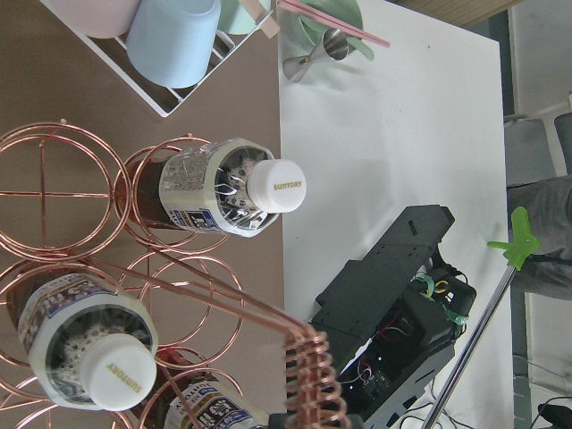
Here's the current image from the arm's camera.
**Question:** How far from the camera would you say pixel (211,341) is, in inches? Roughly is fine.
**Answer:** ~18 inches.

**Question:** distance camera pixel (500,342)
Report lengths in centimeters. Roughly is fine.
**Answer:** ~95 centimeters.

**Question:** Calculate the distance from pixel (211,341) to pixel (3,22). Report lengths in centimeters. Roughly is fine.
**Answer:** ~37 centimeters.

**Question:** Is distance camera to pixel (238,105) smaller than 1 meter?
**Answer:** Yes.

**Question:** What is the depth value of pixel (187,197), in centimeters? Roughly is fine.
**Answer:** ~28 centimeters.

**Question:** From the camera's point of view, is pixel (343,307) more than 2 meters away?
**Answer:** No.

